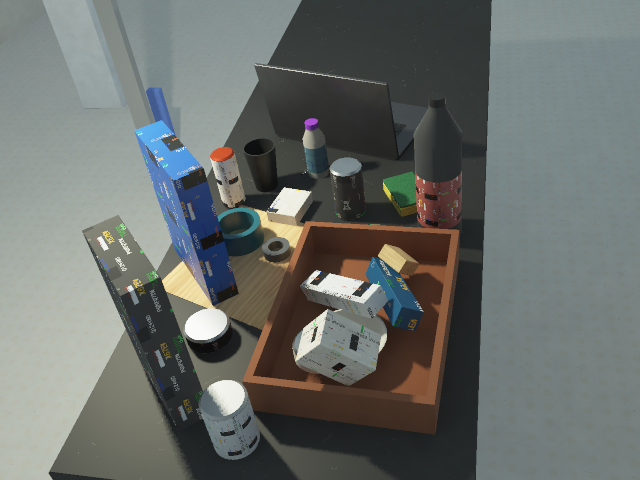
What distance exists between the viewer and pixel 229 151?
1507mm

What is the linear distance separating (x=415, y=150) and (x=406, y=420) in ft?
1.636

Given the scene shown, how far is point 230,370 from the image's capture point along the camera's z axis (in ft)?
3.983

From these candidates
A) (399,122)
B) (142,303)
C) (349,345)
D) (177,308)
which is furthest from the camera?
(399,122)

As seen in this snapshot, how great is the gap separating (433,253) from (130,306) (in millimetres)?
622

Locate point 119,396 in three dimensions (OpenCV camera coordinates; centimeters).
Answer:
(-34.5, 27.0, 120.1)

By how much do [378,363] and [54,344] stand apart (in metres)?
1.821

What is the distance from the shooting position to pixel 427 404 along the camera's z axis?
102.0 centimetres

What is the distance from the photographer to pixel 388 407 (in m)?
1.048

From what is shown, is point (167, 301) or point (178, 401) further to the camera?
point (178, 401)

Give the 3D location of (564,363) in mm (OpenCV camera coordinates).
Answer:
(794, 401, 2265)

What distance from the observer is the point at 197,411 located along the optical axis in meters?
1.127

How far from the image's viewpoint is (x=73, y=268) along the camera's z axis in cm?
295.3

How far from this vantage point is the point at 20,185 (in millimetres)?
3512

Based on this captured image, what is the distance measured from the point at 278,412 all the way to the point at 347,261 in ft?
1.216

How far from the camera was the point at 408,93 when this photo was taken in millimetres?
1875

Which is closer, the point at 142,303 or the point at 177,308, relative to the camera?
the point at 142,303
